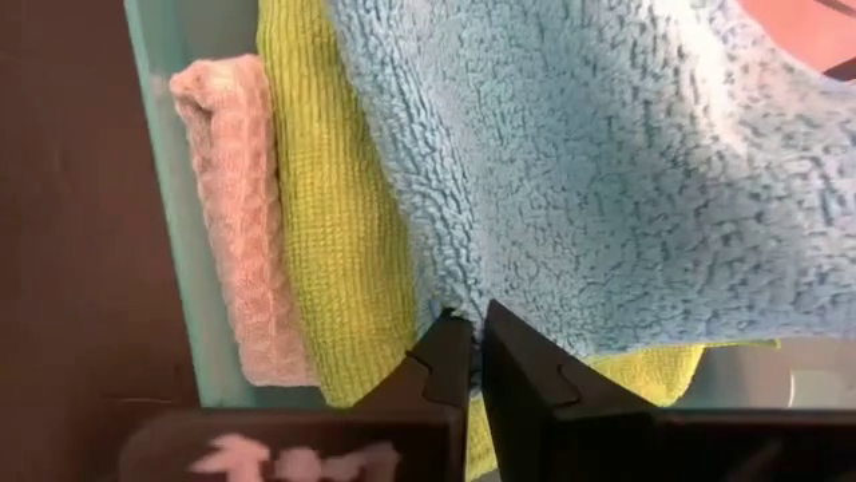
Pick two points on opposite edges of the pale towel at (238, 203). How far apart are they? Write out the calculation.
Real span ~ 8.1 cm
Edges: (215, 60), (268, 384)
Span in pixels = sqrt((268 - 215)**2 + (384 - 60)**2) = 328 px
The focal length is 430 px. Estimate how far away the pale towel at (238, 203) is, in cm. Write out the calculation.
Depth = focal length * real span / span in pixels = 430 * 8.1 / 328 = 10.6 cm
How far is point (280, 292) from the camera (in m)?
0.109
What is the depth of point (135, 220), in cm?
12.7
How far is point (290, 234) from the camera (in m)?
0.105
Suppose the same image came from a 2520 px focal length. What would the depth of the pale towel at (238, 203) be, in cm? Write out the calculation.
Depth = focal length * real span / span in pixels = 2520 * 8.1 / 328 = 62.2 cm
